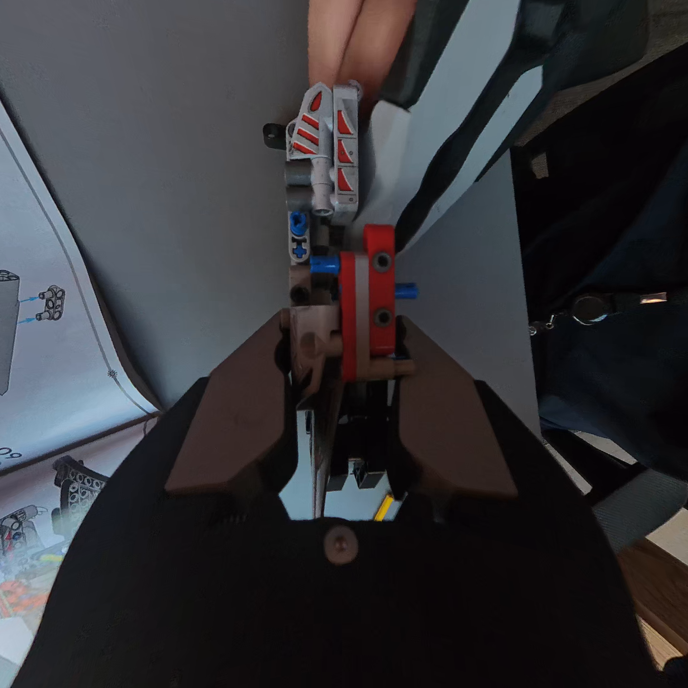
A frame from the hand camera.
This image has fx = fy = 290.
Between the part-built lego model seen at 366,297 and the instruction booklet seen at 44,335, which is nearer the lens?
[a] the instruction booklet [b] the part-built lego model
[b] the part-built lego model
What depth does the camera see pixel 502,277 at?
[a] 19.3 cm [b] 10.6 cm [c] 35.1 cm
[a] 19.3 cm
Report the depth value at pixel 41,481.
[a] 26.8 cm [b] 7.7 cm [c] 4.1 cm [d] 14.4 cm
[d] 14.4 cm
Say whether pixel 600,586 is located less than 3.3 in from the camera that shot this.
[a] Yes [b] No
[a] Yes
